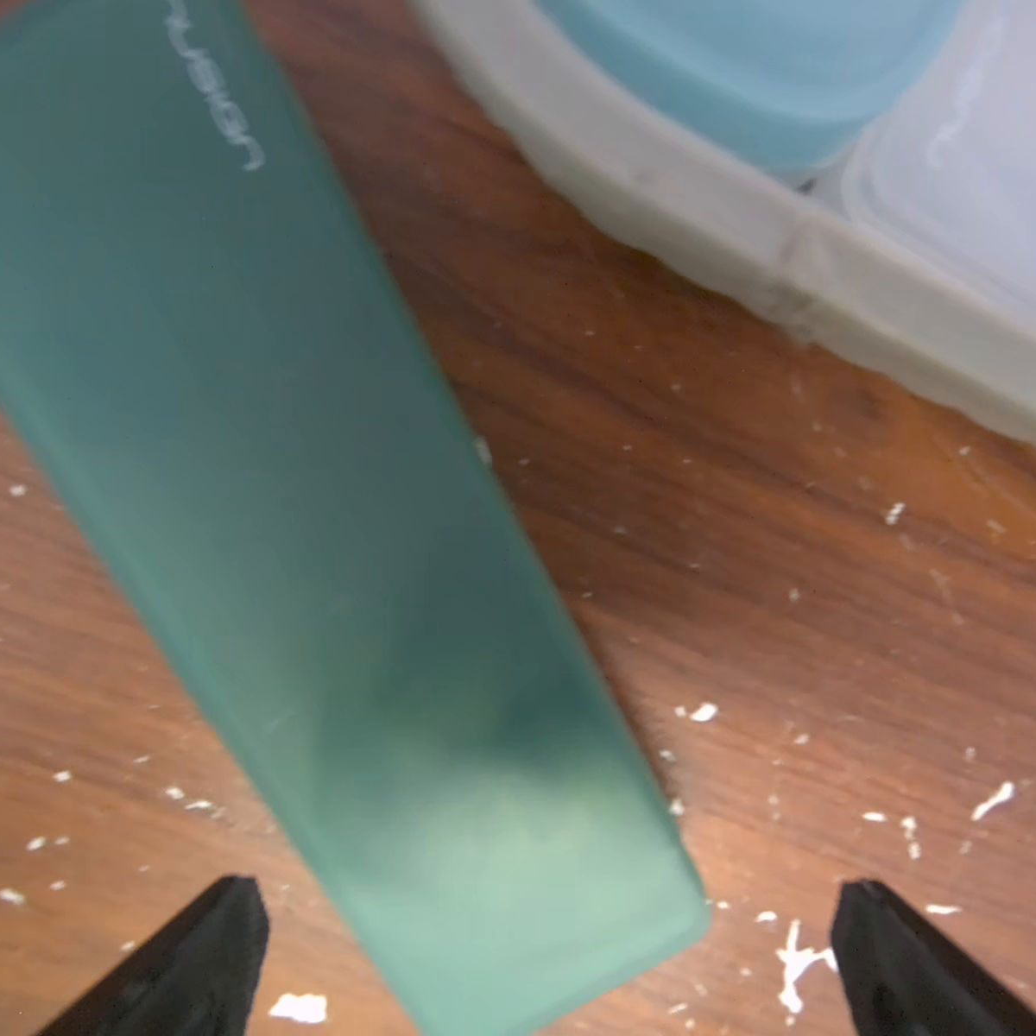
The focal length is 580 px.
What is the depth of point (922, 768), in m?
0.153
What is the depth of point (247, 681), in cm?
11.1
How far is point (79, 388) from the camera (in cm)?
10.2
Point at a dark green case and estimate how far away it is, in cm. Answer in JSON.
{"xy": [95, 181], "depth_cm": 9.6}
